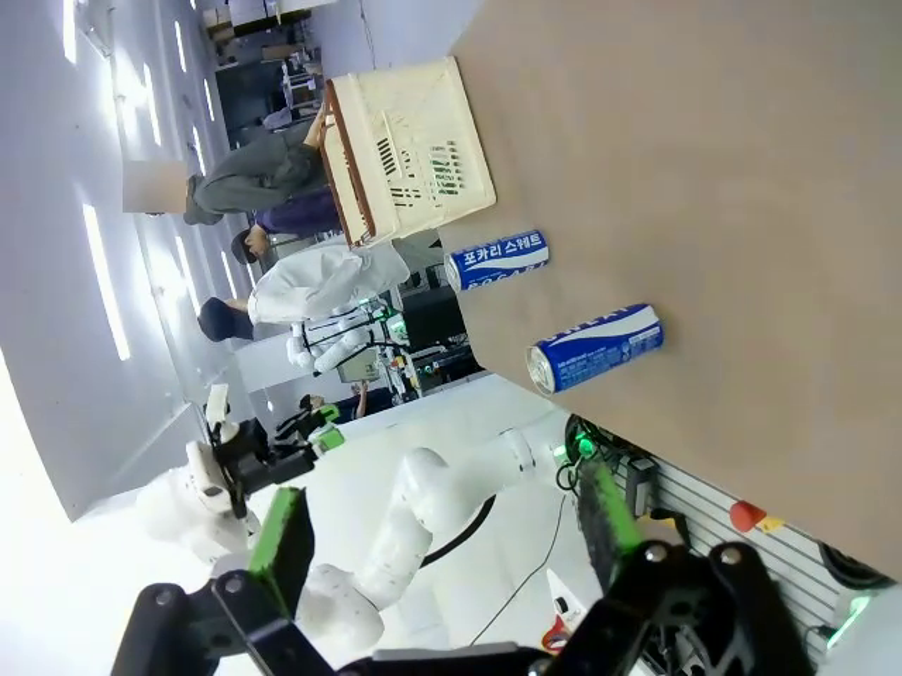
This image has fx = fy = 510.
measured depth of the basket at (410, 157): 28.2 inches
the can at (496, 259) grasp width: 1.9 inches
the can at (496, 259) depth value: 25.3 inches
